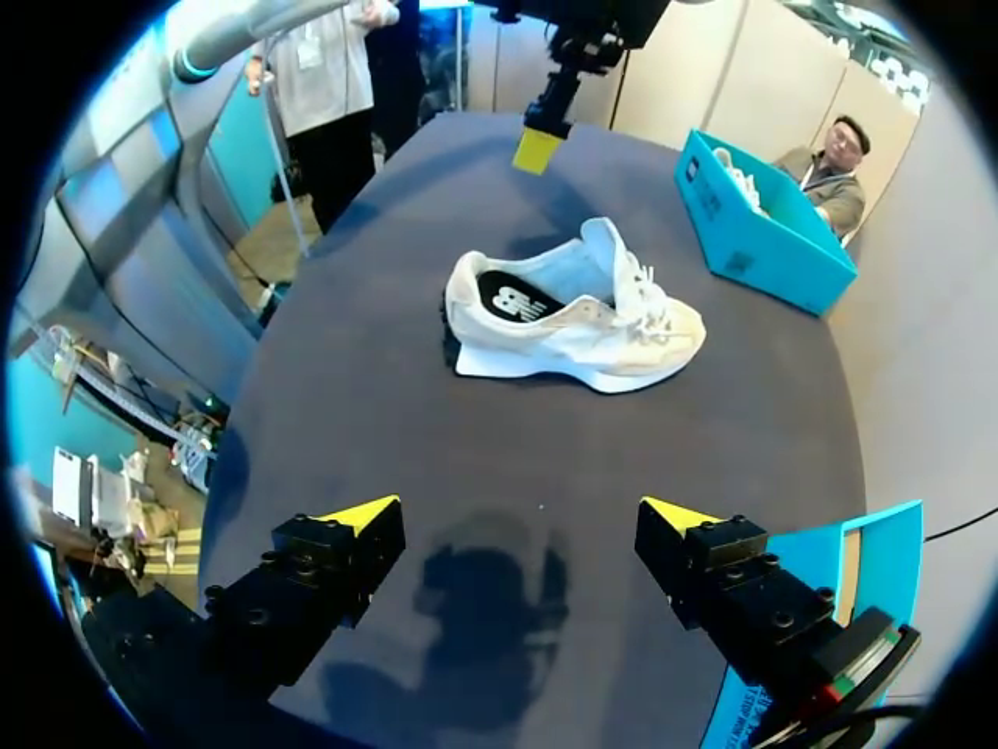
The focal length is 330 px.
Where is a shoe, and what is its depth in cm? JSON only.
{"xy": [577, 311], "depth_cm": 26.1}
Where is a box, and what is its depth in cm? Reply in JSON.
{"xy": [785, 253], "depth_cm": 36.7}
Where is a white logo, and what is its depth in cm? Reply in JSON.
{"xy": [510, 300], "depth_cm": 30.3}
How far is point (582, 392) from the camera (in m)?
0.35
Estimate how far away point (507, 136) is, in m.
0.63
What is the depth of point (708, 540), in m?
0.07
